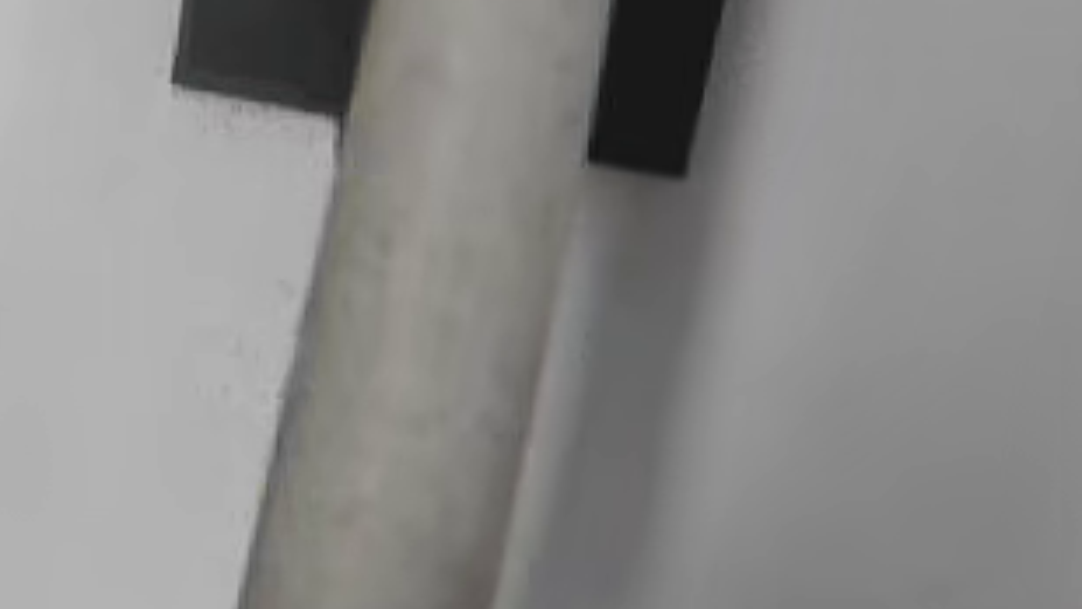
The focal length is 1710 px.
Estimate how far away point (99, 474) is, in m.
0.278
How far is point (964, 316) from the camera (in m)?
0.266
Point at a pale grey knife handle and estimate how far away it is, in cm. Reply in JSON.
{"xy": [379, 554], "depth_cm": 12.5}
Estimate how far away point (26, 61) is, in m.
0.264
